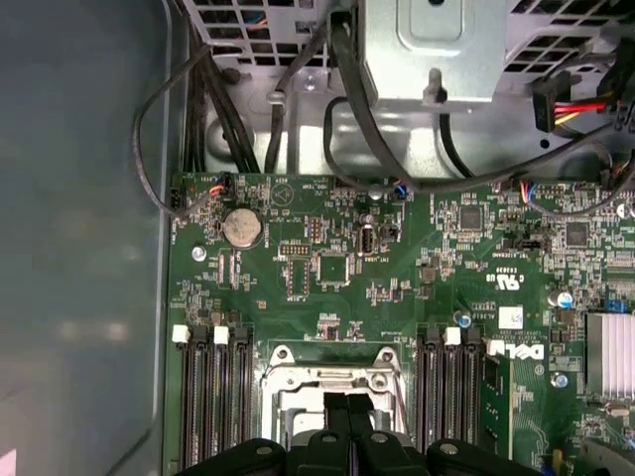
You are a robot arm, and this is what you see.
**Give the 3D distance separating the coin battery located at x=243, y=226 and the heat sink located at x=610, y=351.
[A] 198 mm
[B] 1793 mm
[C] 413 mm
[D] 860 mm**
A

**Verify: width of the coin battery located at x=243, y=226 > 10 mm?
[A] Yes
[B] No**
A

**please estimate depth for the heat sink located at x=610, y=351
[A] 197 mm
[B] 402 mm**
A

